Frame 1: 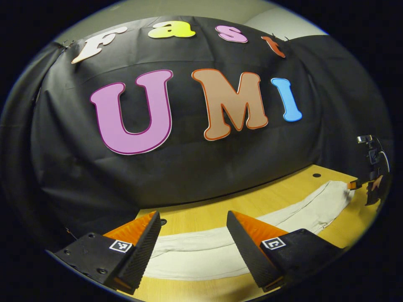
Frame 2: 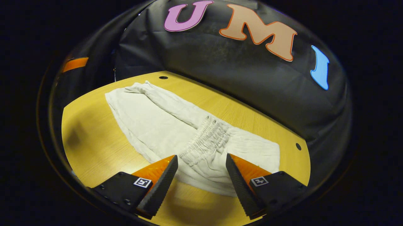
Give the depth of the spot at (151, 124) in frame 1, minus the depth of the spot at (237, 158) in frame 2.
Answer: 27.9 centimeters
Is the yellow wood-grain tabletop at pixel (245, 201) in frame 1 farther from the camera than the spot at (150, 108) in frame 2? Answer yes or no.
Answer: yes
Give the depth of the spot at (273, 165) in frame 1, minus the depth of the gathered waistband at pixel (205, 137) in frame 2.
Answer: 37.9 centimeters
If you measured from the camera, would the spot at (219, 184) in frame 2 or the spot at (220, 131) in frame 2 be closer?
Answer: the spot at (219, 184) in frame 2
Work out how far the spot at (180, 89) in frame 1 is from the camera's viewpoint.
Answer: about 40.3 centimeters
